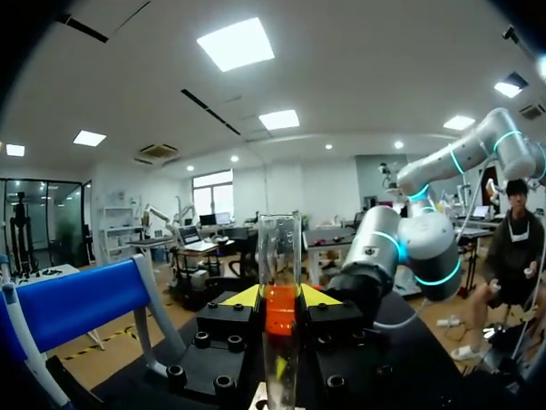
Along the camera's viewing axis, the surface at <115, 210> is 3.43 metres out.
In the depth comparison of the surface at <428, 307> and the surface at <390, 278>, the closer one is the surface at <390, 278>.
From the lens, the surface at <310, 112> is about 2.89 metres away.
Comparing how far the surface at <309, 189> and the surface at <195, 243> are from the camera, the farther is the surface at <309, 189>.
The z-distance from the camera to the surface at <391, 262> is 0.25 metres.
